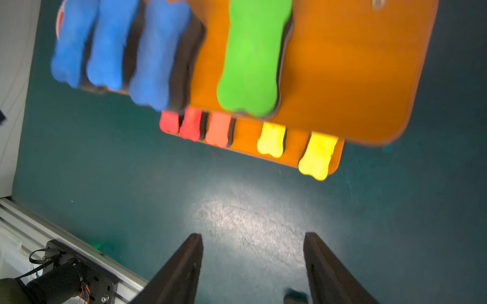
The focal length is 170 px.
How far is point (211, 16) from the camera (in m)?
0.134
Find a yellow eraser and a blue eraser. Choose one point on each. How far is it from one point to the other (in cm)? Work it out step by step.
Yellow eraser: at (313, 164), depth: about 22.2 cm
Blue eraser: at (168, 17), depth: about 11.6 cm
Difference across the image: about 17.3 cm
Depth difference = 22.2 - 11.6 = 10.6 cm
Straight-line distance = sqrt(difference across the image^2 + depth difference^2) = sqrt(17.3^2 + 10.6^2) = 20.3 cm
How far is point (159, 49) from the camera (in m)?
0.118
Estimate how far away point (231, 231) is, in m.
0.281
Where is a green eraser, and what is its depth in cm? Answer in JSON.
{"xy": [261, 20], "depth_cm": 10.2}
